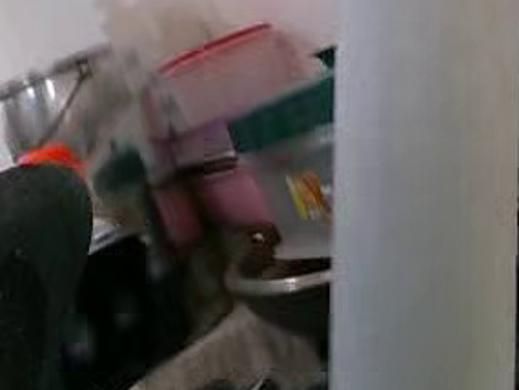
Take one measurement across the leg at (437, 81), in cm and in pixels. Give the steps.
Actual size ~ 2.2 cm
Edges: (335, 80), (518, 82)
Size in pixels = sqrt((518 - 335)**2 + (82 - 80)**2) = 183 px
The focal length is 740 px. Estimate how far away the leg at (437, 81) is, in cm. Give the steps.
Depth = focal length * actual size / size in pixels = 740 * 2.2 / 183 = 8.9 cm
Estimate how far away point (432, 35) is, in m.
0.085
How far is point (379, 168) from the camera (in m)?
0.087
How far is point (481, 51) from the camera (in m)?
0.085
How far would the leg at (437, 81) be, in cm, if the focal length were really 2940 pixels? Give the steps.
Depth = focal length * actual size / size in pixels = 2940 * 2.2 / 183 = 35.3 cm
